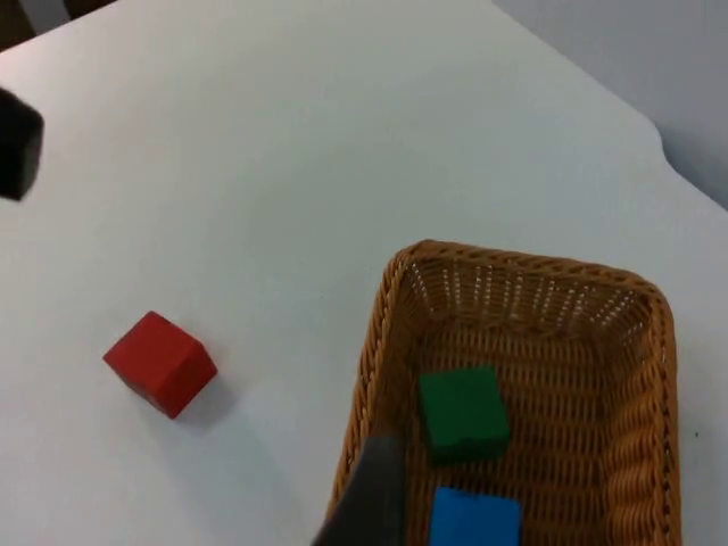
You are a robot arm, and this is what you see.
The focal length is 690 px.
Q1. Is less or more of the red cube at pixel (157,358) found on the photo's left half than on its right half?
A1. More.

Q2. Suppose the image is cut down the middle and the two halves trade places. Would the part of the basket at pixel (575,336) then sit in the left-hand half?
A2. Yes.

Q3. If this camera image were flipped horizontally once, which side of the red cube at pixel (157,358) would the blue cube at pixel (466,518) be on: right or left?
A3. Left.

